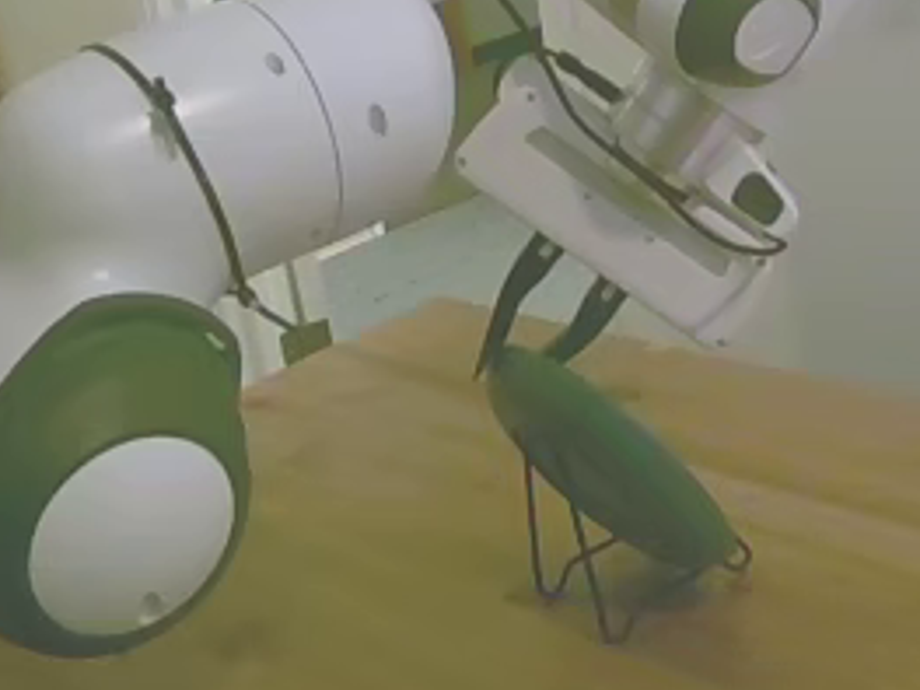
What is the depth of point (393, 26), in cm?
55.2
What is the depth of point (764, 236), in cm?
79.4
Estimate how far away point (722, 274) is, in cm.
81.4
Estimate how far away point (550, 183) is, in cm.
80.8
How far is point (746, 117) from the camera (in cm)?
78.0
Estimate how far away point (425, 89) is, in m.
0.551
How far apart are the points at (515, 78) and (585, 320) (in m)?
0.151
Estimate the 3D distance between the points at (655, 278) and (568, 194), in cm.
7.2
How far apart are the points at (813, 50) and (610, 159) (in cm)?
13.3
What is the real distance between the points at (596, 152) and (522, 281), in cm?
9.2
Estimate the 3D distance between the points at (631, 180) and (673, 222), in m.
0.035
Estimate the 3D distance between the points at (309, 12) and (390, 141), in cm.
5.9
